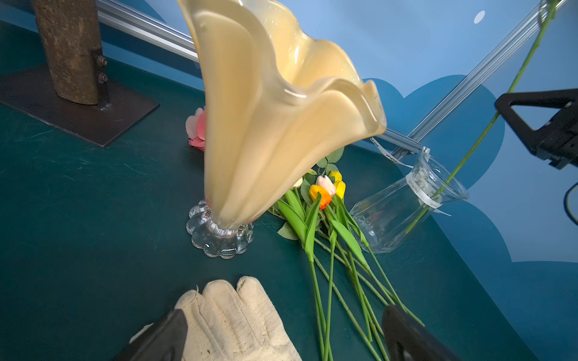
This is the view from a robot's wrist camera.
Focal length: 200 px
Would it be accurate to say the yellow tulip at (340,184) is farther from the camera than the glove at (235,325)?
yes

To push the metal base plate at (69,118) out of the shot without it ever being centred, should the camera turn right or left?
right

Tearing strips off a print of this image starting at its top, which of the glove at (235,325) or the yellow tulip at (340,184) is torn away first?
the yellow tulip

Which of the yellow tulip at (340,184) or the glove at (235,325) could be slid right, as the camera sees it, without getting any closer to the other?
the yellow tulip

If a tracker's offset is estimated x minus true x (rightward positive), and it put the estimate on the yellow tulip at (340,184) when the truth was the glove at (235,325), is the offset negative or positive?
positive

